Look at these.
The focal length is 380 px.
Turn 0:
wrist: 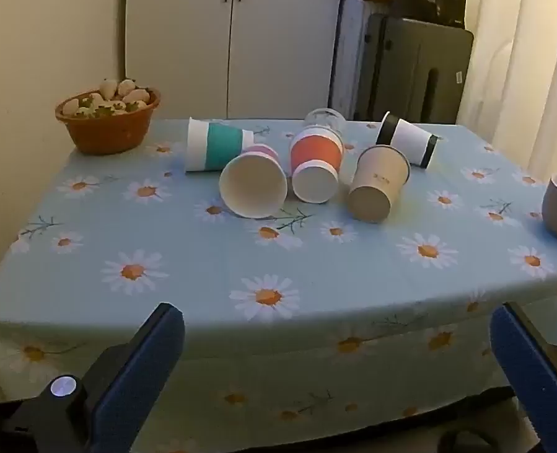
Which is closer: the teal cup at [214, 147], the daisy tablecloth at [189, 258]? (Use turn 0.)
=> The daisy tablecloth.
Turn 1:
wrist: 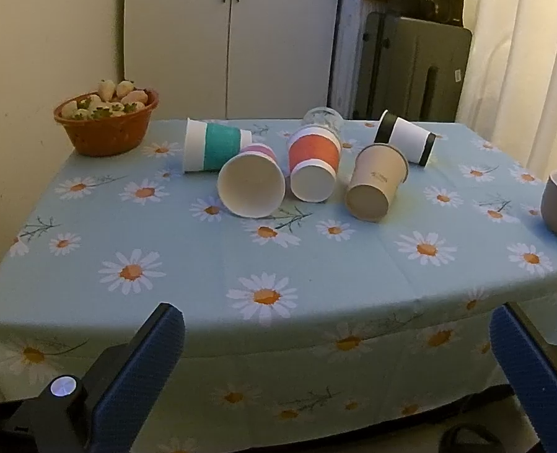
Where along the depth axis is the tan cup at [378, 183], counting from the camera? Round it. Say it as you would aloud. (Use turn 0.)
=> Forty-one centimetres.
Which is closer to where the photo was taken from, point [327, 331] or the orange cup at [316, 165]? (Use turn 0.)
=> Point [327, 331].
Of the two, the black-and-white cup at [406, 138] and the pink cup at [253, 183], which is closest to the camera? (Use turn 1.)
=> The pink cup.
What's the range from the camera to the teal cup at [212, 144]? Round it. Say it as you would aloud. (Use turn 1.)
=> Forty-nine centimetres.
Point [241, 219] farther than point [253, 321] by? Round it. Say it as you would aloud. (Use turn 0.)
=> Twelve centimetres.
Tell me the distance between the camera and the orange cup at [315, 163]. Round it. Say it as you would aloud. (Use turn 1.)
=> Forty-four centimetres.
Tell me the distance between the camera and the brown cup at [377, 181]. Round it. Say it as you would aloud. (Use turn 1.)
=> Forty-one centimetres.
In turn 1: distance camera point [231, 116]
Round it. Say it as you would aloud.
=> One hundred eighty-three centimetres.
